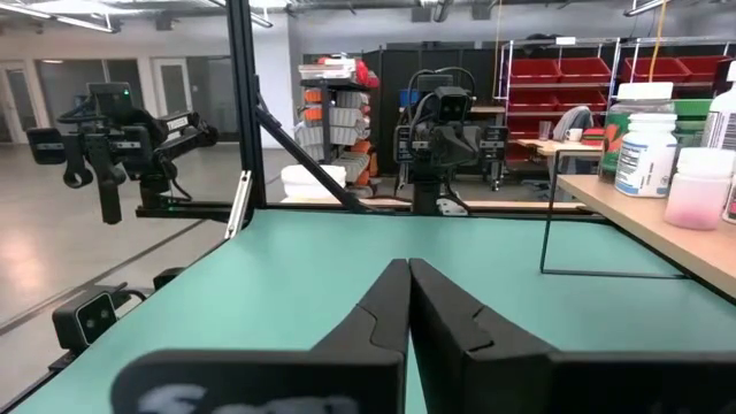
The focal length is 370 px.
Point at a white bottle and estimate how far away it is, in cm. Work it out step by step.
Location: (650, 142)
Edge pixels: (639, 196), (654, 114)
Span in pixels = √((654 - 639)² + (196 - 114)²) = 83 px
Actual span ≈ 8.1 cm
Distance from the camera = focal length · actual span / span in pixels = 370 · 8.1 / 83 = 36.1 cm
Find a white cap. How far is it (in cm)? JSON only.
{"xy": [637, 91], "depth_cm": 41.2}
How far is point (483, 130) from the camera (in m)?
0.59
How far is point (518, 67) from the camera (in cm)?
403.0
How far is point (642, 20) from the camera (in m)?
4.30
